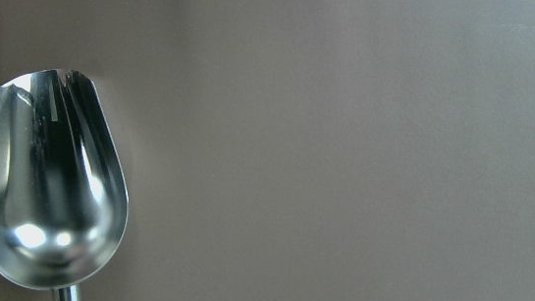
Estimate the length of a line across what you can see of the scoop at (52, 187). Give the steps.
True size ≈ 14.9 cm
Endpoints: (52, 70), (52, 289)
Size in the image = 289 - 70 = 219 px
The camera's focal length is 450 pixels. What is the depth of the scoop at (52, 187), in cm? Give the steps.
Distance from the camera = focal length × true size / size in the image = 450 × 14.9 / 219 = 30.6 cm
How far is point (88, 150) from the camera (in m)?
0.316
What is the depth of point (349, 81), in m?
0.364
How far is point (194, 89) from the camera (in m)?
0.349
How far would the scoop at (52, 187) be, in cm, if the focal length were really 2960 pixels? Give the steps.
Distance from the camera = focal length × true size / size in the image = 2960 × 14.9 / 219 = 201.4 cm
